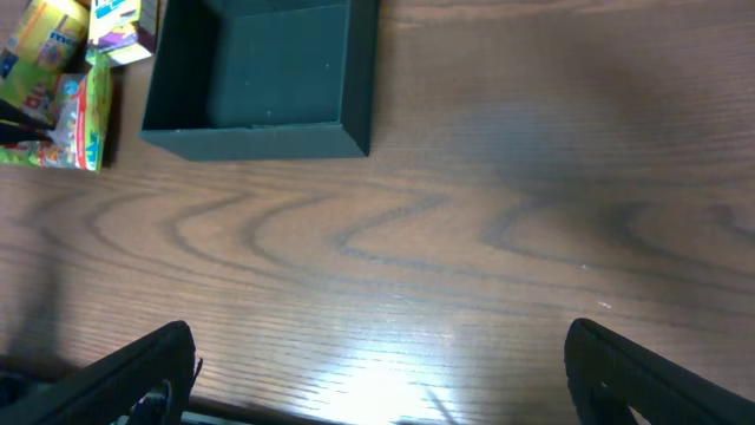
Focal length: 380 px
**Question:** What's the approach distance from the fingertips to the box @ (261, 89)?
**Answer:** 36.3 centimetres.

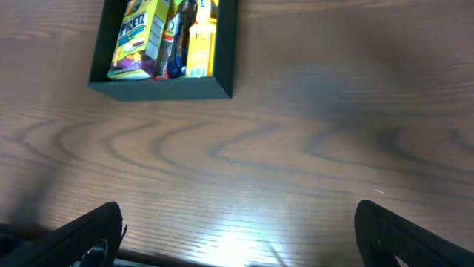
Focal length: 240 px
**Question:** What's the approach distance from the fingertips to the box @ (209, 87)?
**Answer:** 26.1 centimetres.

